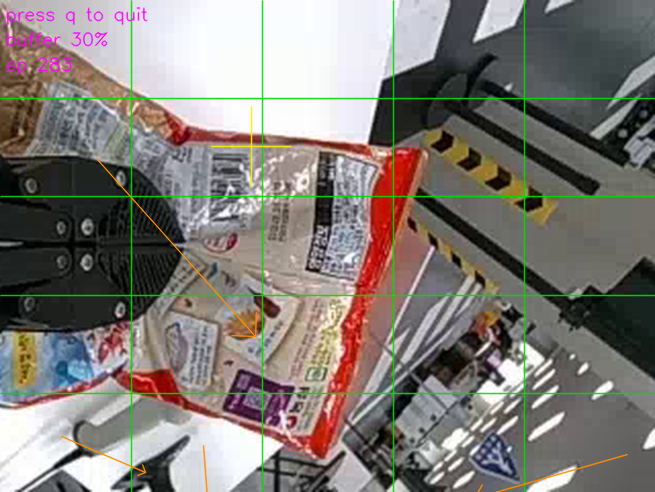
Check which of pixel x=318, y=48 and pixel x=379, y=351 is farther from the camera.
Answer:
pixel x=379, y=351
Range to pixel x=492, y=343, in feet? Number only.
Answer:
35.1
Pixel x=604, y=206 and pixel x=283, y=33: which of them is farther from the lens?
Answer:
pixel x=604, y=206
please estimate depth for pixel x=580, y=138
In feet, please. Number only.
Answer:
7.7
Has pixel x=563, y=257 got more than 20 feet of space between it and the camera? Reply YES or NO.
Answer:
NO
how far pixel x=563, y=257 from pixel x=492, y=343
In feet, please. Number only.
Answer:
30.1
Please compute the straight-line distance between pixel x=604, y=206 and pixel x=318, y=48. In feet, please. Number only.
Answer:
7.8
